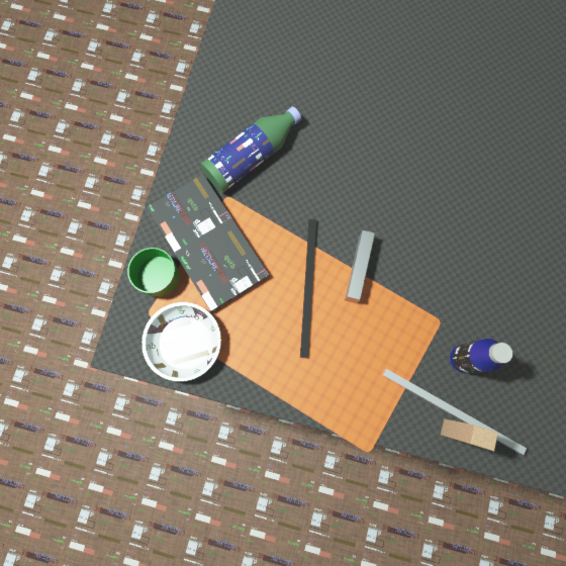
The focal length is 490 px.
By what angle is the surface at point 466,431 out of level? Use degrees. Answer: 90
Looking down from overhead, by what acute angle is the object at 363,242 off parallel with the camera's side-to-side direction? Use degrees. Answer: 76
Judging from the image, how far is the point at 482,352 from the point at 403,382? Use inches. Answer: 6.1
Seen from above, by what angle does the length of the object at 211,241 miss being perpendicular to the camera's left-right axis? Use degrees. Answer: 34
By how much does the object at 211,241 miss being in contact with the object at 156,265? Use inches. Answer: 0.4
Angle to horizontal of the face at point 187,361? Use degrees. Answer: 0
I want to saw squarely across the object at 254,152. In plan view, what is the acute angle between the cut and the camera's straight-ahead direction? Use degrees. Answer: 40
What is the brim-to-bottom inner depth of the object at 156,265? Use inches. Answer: 1.9
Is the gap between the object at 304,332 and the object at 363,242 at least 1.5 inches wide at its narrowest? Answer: yes
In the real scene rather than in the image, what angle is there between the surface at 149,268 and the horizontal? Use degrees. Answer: 1
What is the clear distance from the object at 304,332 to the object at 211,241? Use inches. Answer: 2.6
